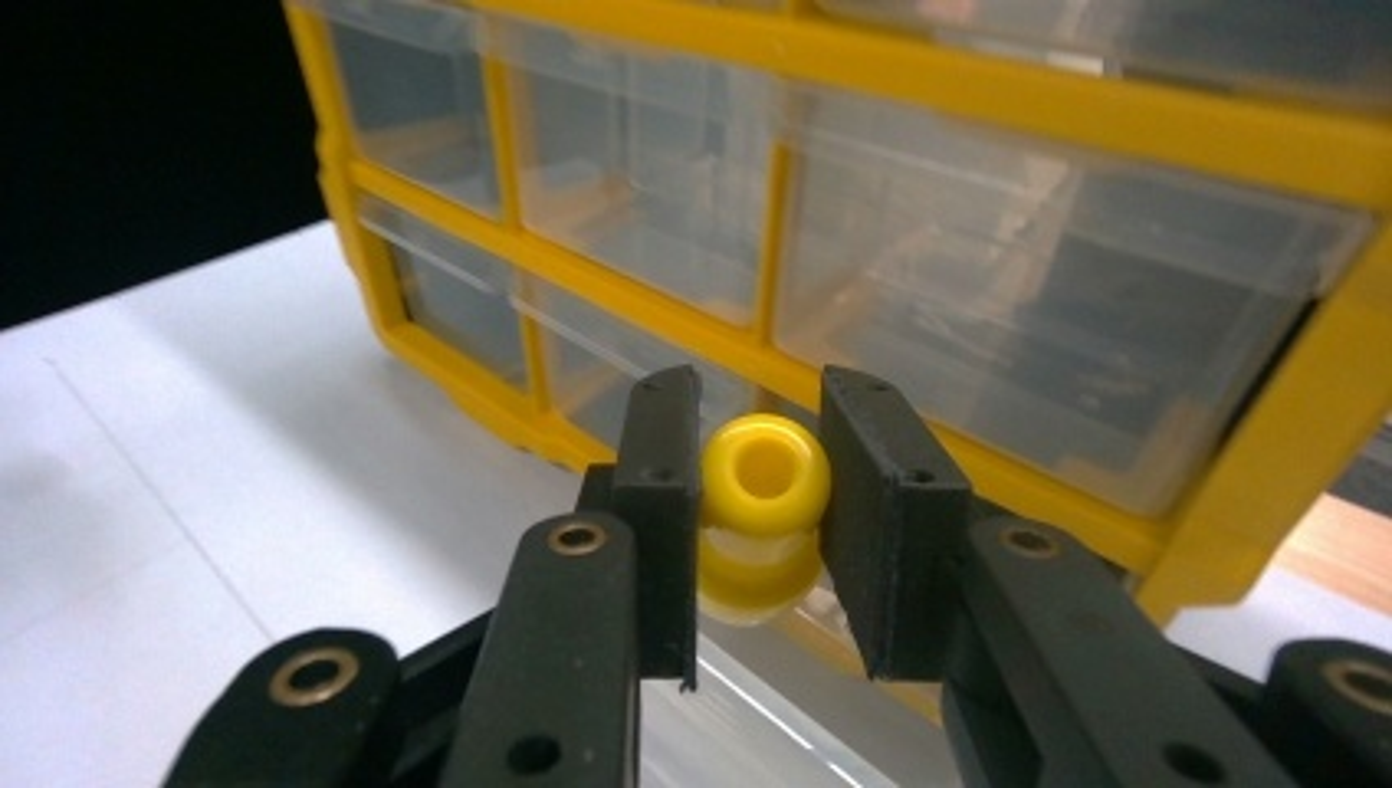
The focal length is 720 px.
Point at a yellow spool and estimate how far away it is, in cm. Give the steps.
Position in the image: (766, 471)
Edge pixels: (759, 623), (769, 413)
Apparent size = sqrt((769 - 759)^2 + (623 - 413)^2) = 210 px
Physical size ≈ 3.0 cm
Depth = focal length * physical size / apparent size = 720 * 3.0 / 210 = 10.3 cm
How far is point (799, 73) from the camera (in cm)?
17.1
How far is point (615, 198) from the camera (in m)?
0.243
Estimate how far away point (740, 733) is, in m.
0.253
